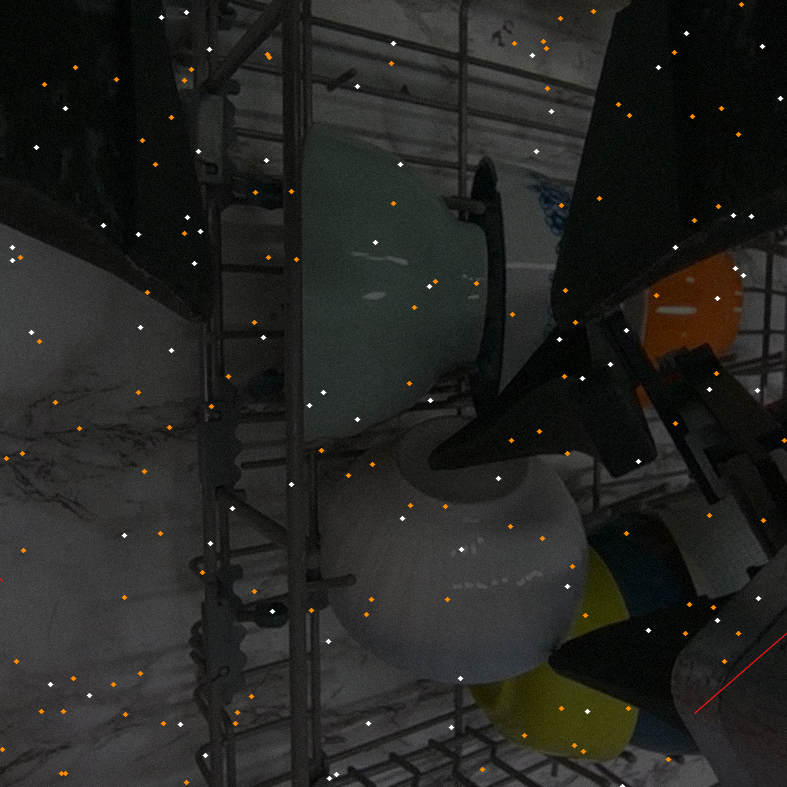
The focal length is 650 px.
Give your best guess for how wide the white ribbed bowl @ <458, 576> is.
Looks like 10.8 cm.
